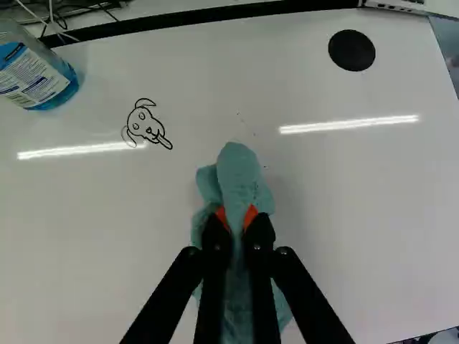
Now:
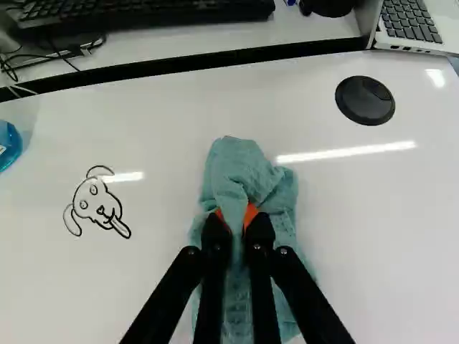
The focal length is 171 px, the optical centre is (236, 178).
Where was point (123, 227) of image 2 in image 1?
[167, 142]
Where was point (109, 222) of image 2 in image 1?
[156, 138]
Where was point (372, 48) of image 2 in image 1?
[362, 6]
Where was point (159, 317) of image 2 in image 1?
on the gripper
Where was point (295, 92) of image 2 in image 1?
[295, 42]
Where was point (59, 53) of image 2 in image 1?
[101, 4]
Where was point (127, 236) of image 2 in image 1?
[169, 147]
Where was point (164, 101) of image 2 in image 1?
[190, 48]
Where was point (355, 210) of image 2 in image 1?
[332, 133]
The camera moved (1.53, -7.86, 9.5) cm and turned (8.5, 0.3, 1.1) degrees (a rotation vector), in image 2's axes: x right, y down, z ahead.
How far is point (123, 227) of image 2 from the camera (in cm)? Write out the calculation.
Match in image 1: (167, 142)
Lens distortion: small
Corrected for the turn = (167, 142) rotated by (-8.5, -0.3, -1.1) degrees = (167, 169)
Disparity in y = 169 - 227 = -58 px
Pixels from centre = 169 - 178 = -9 px
Depth = (focal length × move down - pixels from centre × move ahead) / disparity = (171 × (-7.86) - (-9) × 9.5) / (-58) = (-1344.06 - (-85.5)) / (-58) = -1258.56 / (-58) = 21.7 cm
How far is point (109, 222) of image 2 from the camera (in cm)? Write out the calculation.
Match in image 1: (156, 138)
Lens distortion: small
Corrected for the turn = (156, 138) rotated by (-8.5, -0.3, -1.1) degrees = (156, 165)
Disparity in y = 165 - 222 = -57 px
Pixels from centre = 165 - 178 = -13 px
Depth = (focal length × move down - pixels from centre × move ahead) / disparity = (171 × (-7.86) - (-13) × 9.5) / (-57) = (-1344.06 - (-123.5)) / (-57) = -1220.56 / (-57) = 21.4 cm
